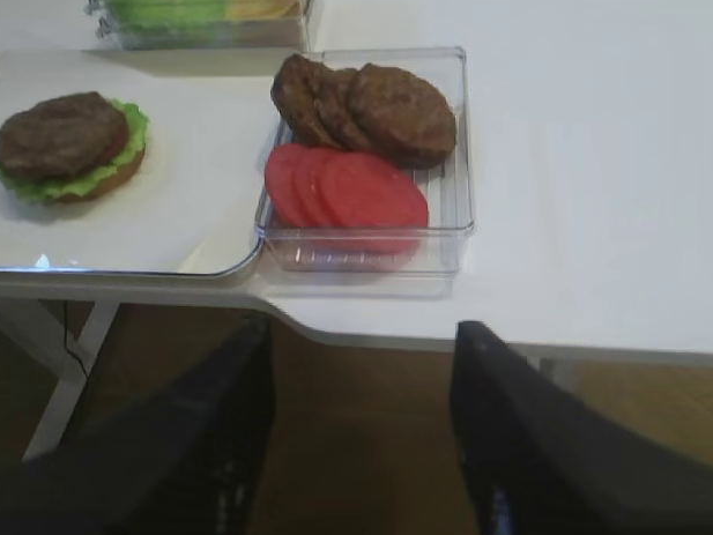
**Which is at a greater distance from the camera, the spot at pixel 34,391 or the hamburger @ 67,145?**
the spot at pixel 34,391

